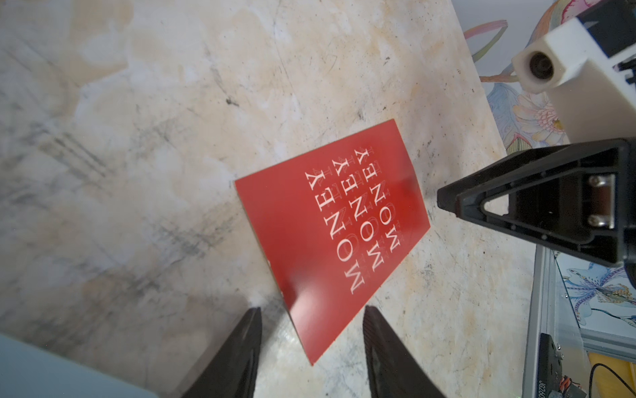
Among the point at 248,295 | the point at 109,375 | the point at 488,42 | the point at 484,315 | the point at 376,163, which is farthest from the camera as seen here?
the point at 488,42

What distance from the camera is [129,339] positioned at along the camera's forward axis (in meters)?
0.07

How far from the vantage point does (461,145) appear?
264 millimetres

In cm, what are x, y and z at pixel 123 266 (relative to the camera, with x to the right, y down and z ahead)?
(-6.6, 2.1, 7.6)

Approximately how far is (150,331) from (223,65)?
106mm

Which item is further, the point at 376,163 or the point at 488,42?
the point at 488,42

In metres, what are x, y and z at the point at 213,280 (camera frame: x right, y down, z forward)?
(-0.042, 0.031, 0.092)

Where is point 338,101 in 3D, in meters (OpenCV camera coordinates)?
(0.013, -0.061, 0.149)

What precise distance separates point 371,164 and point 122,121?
136 millimetres

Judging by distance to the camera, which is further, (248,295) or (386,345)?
(248,295)

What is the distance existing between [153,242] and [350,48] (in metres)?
0.17

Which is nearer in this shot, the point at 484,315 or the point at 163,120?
the point at 163,120

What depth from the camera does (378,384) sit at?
0.271 feet

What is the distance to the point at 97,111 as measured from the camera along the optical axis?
0.251 feet

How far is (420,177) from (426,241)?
0.170 feet

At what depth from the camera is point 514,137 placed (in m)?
0.42

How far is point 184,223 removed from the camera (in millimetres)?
88

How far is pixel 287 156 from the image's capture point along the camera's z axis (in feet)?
0.39

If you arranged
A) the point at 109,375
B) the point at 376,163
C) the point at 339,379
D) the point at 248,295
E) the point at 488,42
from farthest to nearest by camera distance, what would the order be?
the point at 488,42 > the point at 376,163 > the point at 339,379 > the point at 248,295 > the point at 109,375

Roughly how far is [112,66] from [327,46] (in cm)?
11.9

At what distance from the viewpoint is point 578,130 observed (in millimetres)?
161

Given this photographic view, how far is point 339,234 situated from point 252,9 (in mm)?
125

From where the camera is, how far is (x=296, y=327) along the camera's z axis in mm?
111
